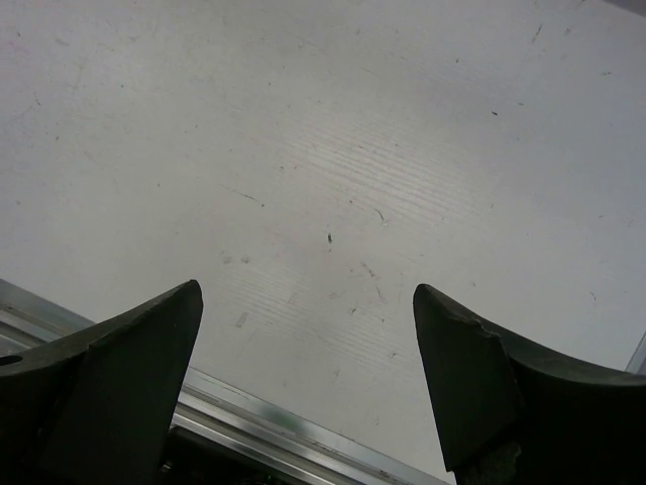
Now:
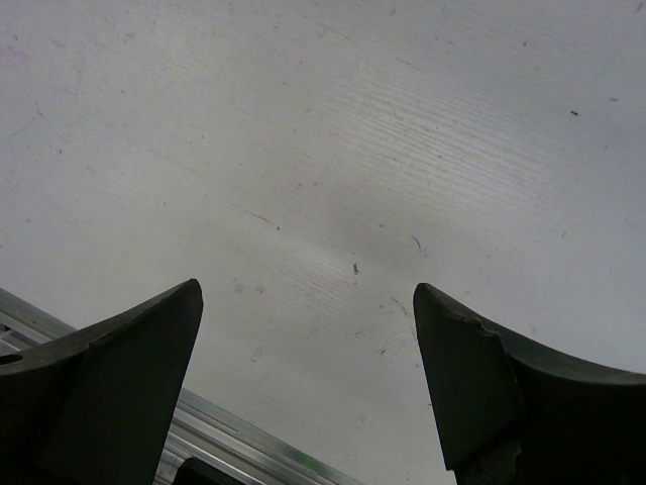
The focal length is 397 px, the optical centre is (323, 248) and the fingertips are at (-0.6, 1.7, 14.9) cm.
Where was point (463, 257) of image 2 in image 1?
[417, 226]
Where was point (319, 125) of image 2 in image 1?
[298, 119]
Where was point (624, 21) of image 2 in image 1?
[524, 48]
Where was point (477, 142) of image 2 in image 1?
[425, 134]
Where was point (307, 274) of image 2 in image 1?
[288, 244]
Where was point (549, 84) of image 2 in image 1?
[475, 91]
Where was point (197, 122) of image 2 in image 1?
[191, 114]
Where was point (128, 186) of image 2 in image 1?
[124, 170]
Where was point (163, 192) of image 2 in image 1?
[157, 175]
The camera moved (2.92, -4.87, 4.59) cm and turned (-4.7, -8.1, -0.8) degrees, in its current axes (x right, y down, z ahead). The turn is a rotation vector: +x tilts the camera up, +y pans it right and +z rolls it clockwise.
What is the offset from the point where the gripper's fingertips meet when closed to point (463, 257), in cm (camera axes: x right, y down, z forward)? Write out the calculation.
Same point in image 1: (417, 226)
Lens distortion: small
Corrected for the turn = (417, 226) rotated by (4.7, 8.1, 0.8) degrees = (480, 193)
Shift in y = 193 - 257 = -64 px
Pixels from centre = 193 - 248 = -55 px
Depth = (focal length * move down - pixels from centre * move ahead) / shift = (397 * (-4.87) - (-55) * 4.59) / (-64) = (-1933.39 - (-252.45)) / (-64) = -1680.94 / (-64) = 26.3 cm
Right of the camera = (x - centre x) * depth / focal length = (463 - 323) * 26.3 / 397 = 9.3 cm
Down from the camera = (y - centre y) * depth / focal length = (257 - 248) * 26.3 / 397 = 0.6 cm
Offset = (right, down, depth) - fingertips = (9.3, 0.6, 26.3) - (-0.6, 1.7, 14.9) = (9.9, -1.1, 11.4) cm
Between the fingers? no
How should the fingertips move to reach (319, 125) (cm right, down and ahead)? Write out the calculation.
Same point in image 1: (298, 119)
Lens distortion: small
Corrected for the turn = (298, 119) rotated by (4.7, 8.1, 0.8) degrees = (356, 82)
Shift in y = 82 - 125 = -43 px
Pixels from centre = 82 - 248 = -166 px
Depth = (focal length * move down - pixels from centre * move ahead) / shift = (397 * (-4.87) - (-166) * 4.59) / (-43) = (-1933.39 - (-761.94)) / (-43) = -1171.45 / (-43) = 27.2 cm
Right of the camera = (x - centre x) * depth / focal length = (319 - 323) * 27.2 / 397 = -0.3 cm
Down from the camera = (y - centre y) * depth / focal length = (125 - 248) * 27.2 / 397 = -8.4 cm
Offset = (right, down, depth) - fingertips = (-0.3, -8.4, 27.2) - (-0.6, 1.7, 14.9) = (0.3, -10.1, 12.3) cm
Between the fingers? no
